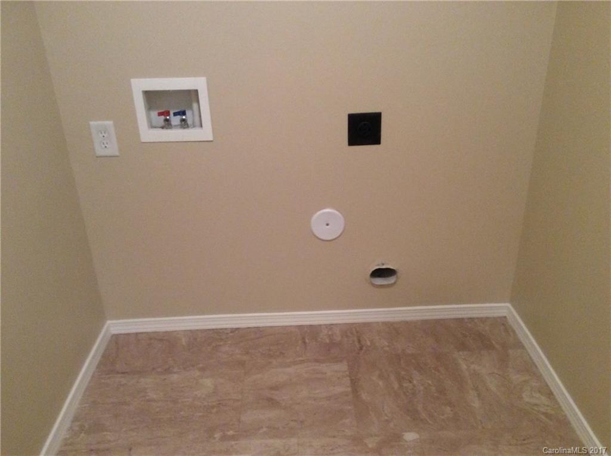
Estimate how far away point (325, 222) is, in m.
2.113
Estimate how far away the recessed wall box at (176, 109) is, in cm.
194.6
